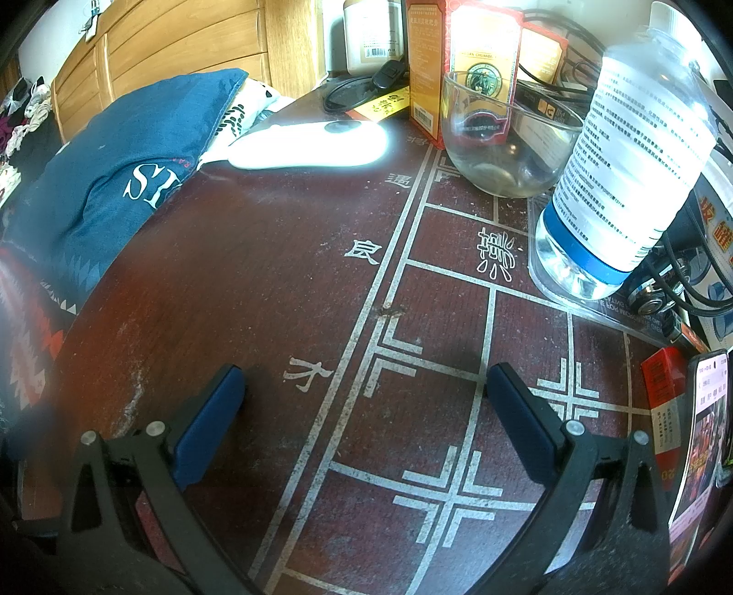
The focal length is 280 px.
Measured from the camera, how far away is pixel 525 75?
252 mm

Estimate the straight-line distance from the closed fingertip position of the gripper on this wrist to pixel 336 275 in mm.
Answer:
47

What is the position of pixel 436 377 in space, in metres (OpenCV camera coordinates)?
(0.031, 0.036, 0.108)

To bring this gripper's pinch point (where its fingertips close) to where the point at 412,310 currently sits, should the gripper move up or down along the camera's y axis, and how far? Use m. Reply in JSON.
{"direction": "up", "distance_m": 0.028}

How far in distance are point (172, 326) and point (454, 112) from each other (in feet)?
0.681

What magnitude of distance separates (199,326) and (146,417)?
0.055m

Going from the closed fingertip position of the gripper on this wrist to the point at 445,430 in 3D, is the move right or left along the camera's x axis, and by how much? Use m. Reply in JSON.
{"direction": "right", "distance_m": 0.031}

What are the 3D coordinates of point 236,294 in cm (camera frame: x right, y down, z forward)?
(-6.3, 0.2, 13.1)

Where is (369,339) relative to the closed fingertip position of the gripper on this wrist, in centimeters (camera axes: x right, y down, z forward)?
(0.2, -1.6, -1.1)

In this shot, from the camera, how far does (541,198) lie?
0.177m

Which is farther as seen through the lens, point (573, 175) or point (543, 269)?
point (543, 269)

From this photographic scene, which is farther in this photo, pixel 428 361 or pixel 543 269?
pixel 543 269

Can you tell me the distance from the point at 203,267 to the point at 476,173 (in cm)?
18.1

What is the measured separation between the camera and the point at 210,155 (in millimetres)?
208

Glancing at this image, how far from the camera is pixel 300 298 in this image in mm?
130

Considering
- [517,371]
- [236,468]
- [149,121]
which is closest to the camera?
[236,468]

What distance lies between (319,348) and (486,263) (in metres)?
0.098

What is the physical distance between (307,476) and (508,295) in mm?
124

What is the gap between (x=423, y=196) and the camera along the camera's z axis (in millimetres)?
173

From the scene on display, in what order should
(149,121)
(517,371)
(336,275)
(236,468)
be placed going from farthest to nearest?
(149,121) → (336,275) → (517,371) → (236,468)

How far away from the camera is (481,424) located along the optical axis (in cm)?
9.6

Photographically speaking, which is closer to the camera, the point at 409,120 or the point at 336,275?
the point at 336,275

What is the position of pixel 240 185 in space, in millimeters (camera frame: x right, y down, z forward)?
(-90, -78, 185)

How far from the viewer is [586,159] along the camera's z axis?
8.8 centimetres

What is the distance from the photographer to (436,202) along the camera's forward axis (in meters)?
0.170

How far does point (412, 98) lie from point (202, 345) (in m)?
0.274

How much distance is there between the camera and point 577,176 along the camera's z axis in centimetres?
9.7
